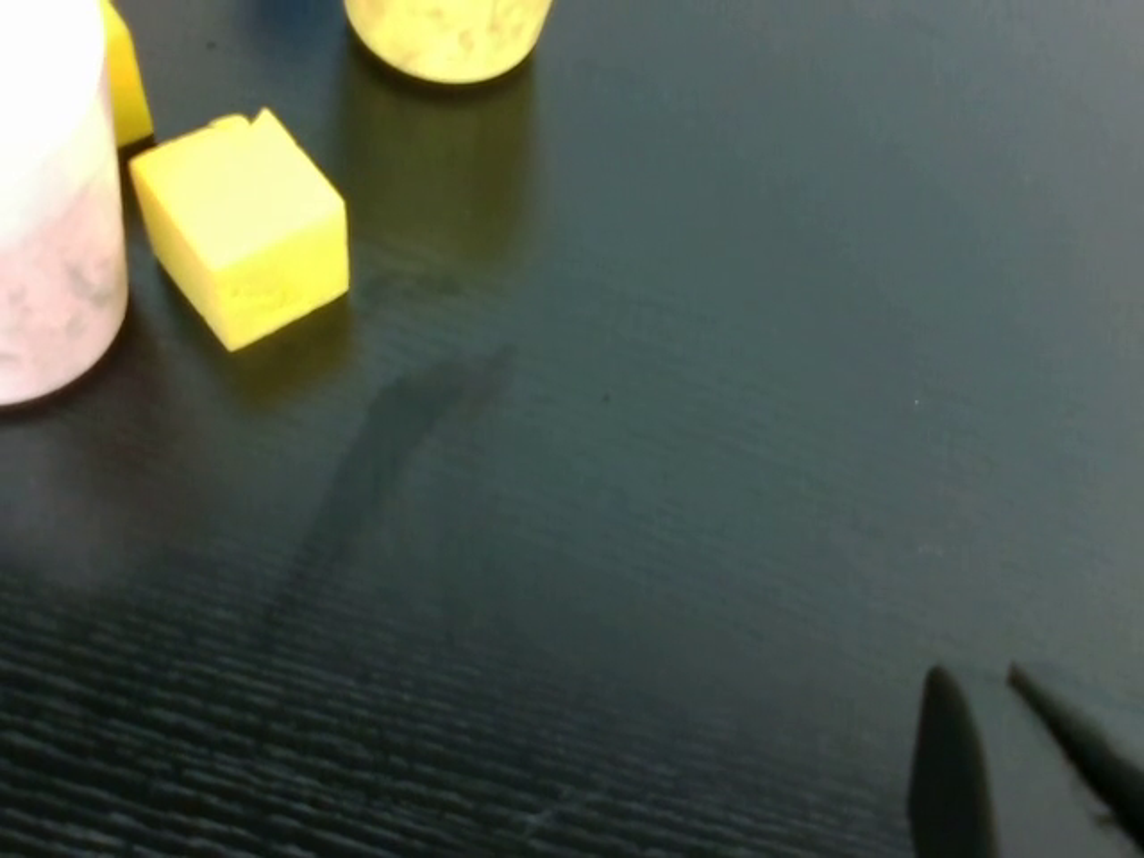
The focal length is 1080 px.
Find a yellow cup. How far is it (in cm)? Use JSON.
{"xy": [435, 40], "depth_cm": 32.3}
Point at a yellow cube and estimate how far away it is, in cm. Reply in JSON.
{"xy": [243, 222], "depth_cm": 26.1}
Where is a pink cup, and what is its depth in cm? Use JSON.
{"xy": [61, 210], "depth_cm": 22.1}
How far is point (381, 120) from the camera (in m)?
0.33
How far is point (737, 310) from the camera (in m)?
0.32
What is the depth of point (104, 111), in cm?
22.6
